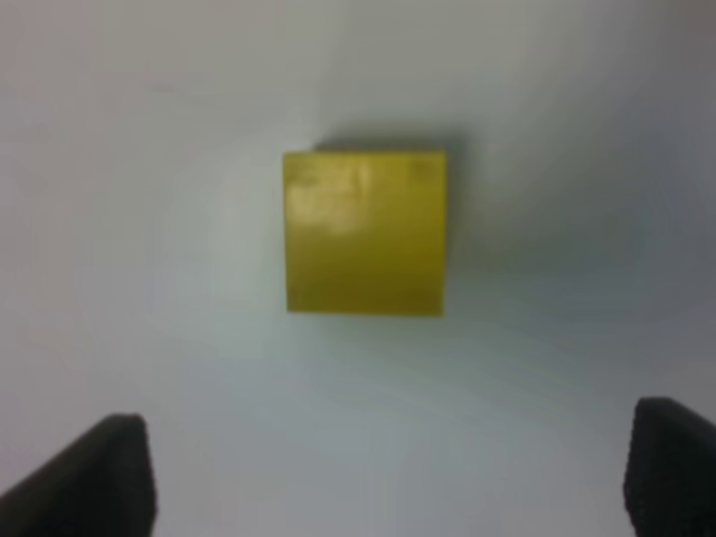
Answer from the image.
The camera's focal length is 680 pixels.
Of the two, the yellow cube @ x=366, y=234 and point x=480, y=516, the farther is point x=480, y=516.
